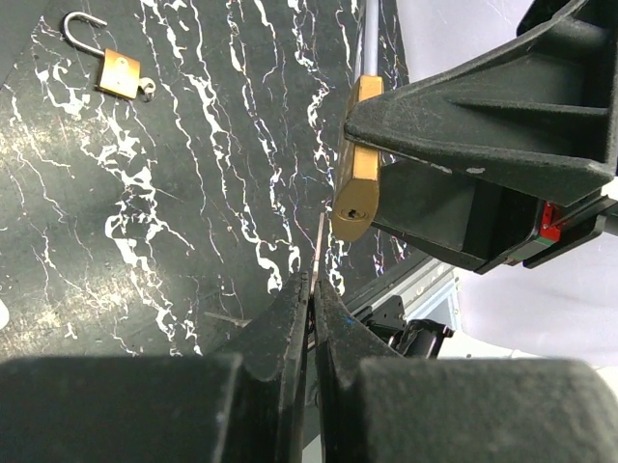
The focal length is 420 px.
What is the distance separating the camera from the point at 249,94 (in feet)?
1.589

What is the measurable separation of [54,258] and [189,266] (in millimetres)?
125

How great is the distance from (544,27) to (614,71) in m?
0.028

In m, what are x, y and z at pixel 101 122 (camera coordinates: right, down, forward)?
(-0.186, -0.098, 0.376)

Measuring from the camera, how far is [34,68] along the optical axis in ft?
1.117

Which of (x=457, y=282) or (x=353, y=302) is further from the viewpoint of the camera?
(x=457, y=282)

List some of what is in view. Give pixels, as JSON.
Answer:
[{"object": "thin silver key", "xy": [319, 241]}]

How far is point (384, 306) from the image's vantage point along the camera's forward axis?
662 mm

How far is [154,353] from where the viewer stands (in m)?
0.415

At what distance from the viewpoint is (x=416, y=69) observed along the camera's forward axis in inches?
28.04

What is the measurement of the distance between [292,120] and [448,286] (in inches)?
18.77

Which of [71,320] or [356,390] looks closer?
[356,390]

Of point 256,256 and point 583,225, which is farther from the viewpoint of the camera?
point 256,256

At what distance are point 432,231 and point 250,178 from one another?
0.324m

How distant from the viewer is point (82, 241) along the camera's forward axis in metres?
0.368

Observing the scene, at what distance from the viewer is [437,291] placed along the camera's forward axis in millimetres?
784

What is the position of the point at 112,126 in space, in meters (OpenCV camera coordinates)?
(-0.179, -0.095, 0.382)

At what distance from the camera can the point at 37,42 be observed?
34.1cm
